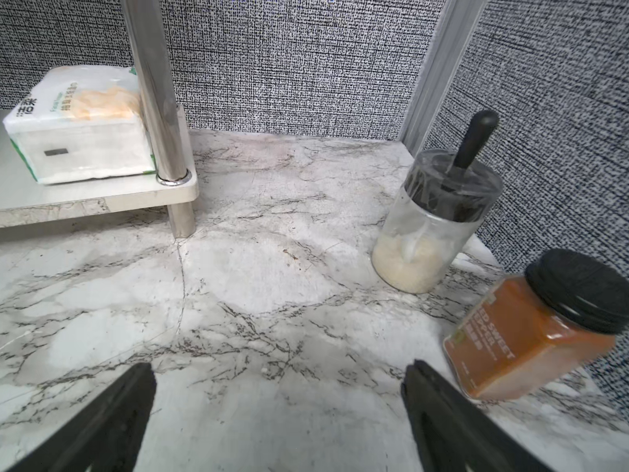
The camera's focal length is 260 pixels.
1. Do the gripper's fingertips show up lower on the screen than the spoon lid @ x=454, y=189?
yes
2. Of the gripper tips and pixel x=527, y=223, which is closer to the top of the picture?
pixel x=527, y=223
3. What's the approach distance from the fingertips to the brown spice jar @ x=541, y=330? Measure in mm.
40
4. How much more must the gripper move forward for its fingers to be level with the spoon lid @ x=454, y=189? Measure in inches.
4.5
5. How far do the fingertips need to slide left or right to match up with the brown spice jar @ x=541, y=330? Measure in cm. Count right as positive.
+13.6
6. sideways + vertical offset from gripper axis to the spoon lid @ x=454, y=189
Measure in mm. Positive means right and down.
(+121, -29)
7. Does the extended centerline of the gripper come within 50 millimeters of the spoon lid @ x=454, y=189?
no
